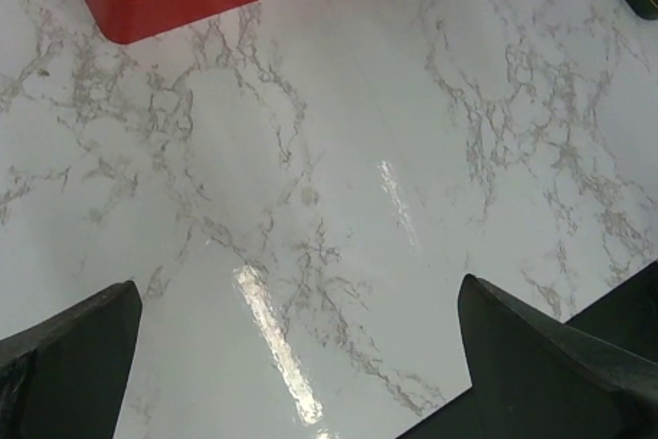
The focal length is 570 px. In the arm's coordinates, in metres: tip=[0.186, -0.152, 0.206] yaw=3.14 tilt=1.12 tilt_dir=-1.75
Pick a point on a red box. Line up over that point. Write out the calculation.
Red box: at (131, 12)
Spot straight below the gripper: (184, 321)
Gap right in the picture: about -0.043 m
Gap up in the picture: about 0.167 m
Picture right, in the arm's axes = (cos(yaw), sin(yaw)) = (cos(3.14), sin(3.14)) = (-1.000, 0.002)
Picture up, in the arm's axes = (-sin(yaw), cos(yaw)) = (-0.002, -1.000)
Move = gap right * picture right + gap up * picture up = -0.043 * (-1.000, 0.002) + 0.167 * (-0.002, -1.000) = (0.043, -0.167) m
Goal = tip + move = (0.186, -0.152) + (0.043, -0.167) = (0.229, -0.319) m
Length of the move = sqrt(0.043^2 + (-0.167)^2) = 0.172 m
Already lined up (within 0.02 m)? 0.172 >= 0.02, so no
